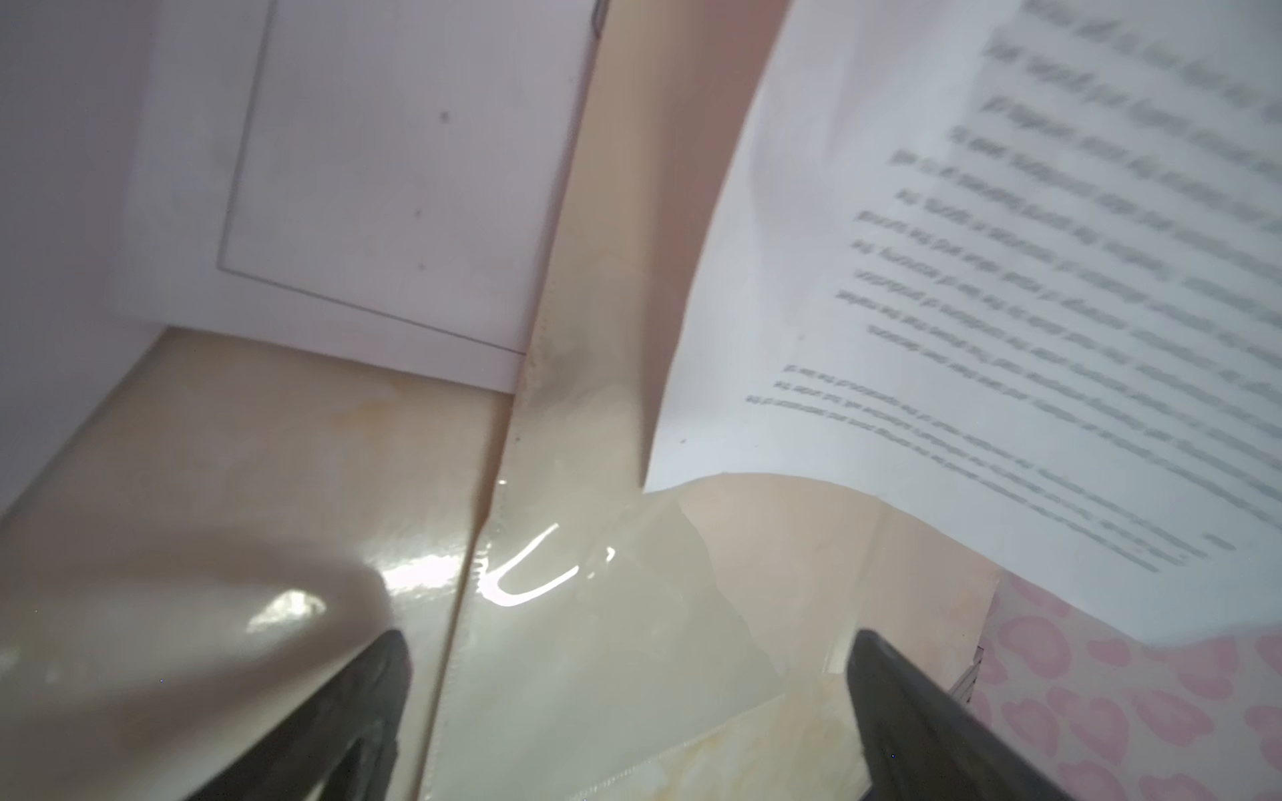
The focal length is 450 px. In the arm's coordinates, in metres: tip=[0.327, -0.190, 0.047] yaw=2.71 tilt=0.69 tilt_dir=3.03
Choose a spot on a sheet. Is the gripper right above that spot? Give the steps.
Sheet: pixel (354, 143)
Going straight down, the gripper lands at: (536, 566)
Offset right in the picture ≈ -0.031 m
Offset up in the picture ≈ 0.094 m
Picture right, in the arm's axes = (cos(yaw), sin(yaw)) = (cos(2.71), sin(2.71)) = (-0.908, 0.418)
Picture up, in the arm's axes = (-sin(yaw), cos(yaw)) = (-0.418, -0.908)
Move = offset right × picture right + offset up × picture up = -0.031 × (-0.908, 0.418) + 0.094 × (-0.418, -0.908) = (-0.011, -0.098) m
Goal = tip + move = (0.327, -0.190) + (-0.011, -0.098) = (0.316, -0.288) m
Length of the move = √((-0.011)² + (-0.098)²) = 0.099 m
Lined up (within 0.02 m)? 0.099 ≥ 0.02, so no
